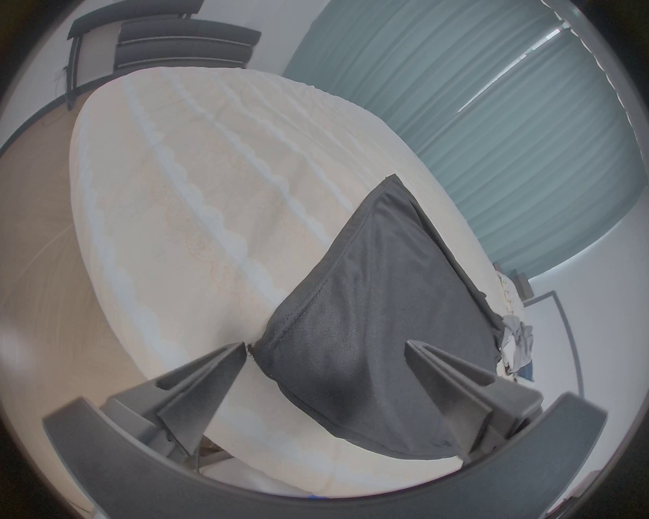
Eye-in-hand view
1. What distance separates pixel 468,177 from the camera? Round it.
Around 43 inches
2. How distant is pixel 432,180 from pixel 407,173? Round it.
Around 20 inches
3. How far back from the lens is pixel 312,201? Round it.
Around 7 inches
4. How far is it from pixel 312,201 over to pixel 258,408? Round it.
Around 7 inches
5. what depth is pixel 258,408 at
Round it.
Around 3 inches
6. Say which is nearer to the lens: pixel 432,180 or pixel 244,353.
Pixel 244,353
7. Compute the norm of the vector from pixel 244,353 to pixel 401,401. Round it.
Around 6 inches
